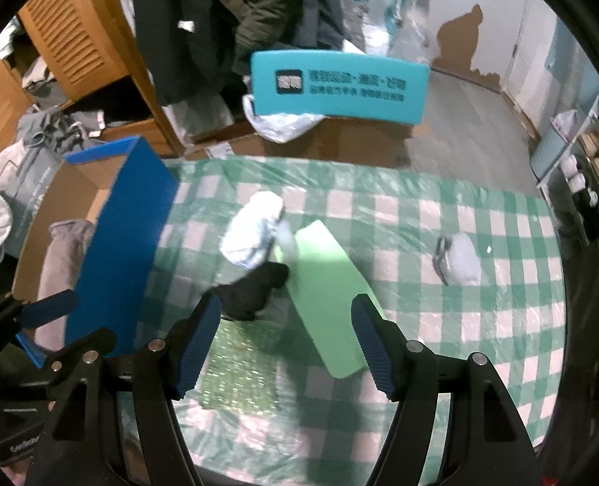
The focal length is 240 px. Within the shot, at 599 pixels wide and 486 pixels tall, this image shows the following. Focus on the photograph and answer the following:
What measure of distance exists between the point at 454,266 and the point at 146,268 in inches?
14.28

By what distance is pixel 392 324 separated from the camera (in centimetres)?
8.9

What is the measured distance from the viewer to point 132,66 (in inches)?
17.81

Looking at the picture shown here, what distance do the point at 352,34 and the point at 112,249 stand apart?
0.525 meters

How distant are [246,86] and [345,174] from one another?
1.405 feet

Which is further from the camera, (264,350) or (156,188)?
(156,188)

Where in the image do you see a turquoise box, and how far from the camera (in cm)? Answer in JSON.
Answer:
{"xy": [338, 87], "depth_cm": 38.2}

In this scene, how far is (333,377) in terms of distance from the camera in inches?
8.79

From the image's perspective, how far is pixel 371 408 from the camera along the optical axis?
0.667 feet

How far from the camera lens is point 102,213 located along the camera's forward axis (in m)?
0.182

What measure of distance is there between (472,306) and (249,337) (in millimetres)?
266

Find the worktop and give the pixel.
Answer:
[492,328]

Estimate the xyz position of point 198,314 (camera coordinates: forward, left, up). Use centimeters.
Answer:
(9.3, 4.3, -3.1)

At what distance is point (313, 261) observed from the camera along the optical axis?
0.891ft

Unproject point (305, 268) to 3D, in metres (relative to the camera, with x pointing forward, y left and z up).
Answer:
(0.270, -0.007, -0.029)

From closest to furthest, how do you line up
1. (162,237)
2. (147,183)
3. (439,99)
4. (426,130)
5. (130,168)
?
(130,168) → (147,183) → (162,237) → (426,130) → (439,99)

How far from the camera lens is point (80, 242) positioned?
0.252 meters

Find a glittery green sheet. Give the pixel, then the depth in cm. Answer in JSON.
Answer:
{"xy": [238, 368], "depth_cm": 22.6}

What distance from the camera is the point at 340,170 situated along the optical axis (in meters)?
0.296

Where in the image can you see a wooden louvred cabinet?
(72, 50)

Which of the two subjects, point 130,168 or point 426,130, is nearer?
point 130,168
